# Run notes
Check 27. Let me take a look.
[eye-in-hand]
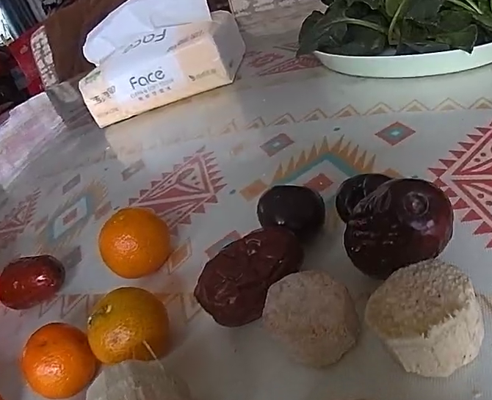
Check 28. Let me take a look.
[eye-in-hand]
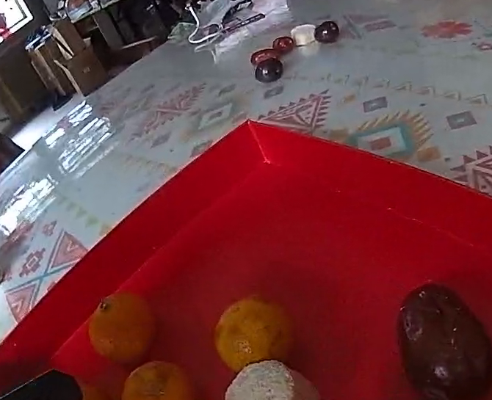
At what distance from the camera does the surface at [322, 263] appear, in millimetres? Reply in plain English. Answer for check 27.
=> Close to 182 millimeters.
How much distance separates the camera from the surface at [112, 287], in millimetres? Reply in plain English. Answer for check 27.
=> I'd say 225 millimeters.
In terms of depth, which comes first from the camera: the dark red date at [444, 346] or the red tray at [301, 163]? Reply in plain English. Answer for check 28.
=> The dark red date.
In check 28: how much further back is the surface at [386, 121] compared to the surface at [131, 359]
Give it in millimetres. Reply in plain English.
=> The surface at [386, 121] is 92 millimeters farther back.
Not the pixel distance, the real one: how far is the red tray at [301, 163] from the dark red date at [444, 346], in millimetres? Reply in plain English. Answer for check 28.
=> Roughly 162 millimeters in a straight line.
